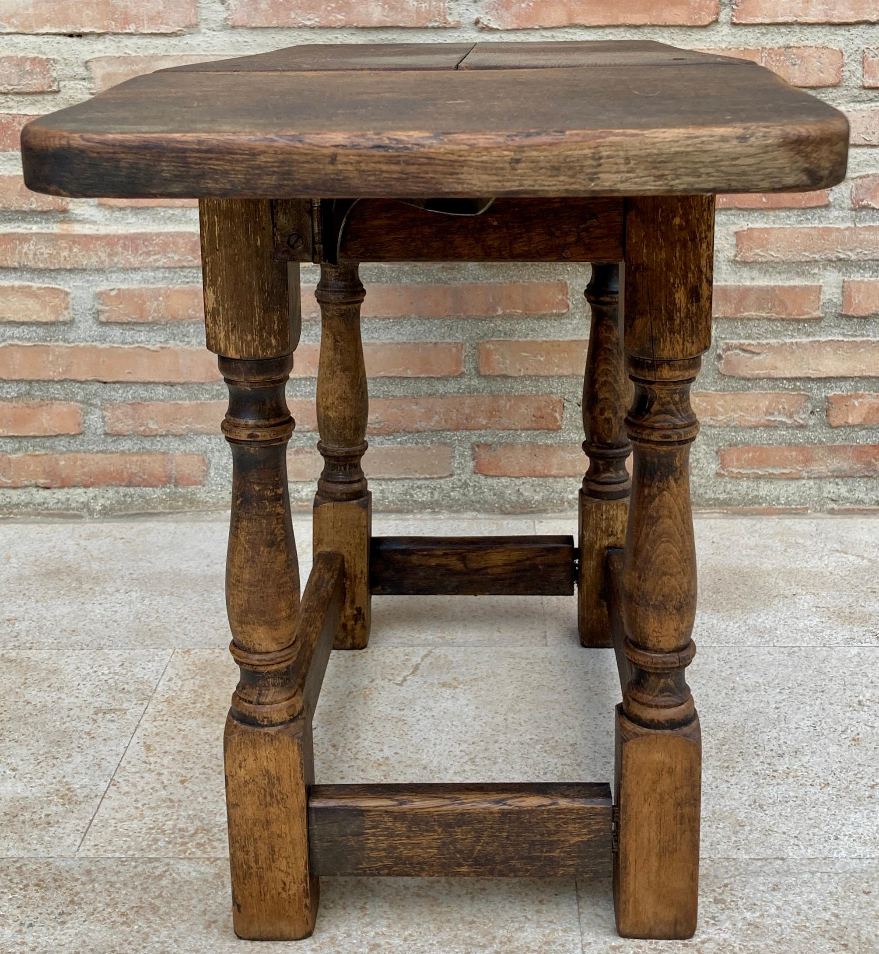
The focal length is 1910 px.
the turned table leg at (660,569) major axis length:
45.3 centimetres
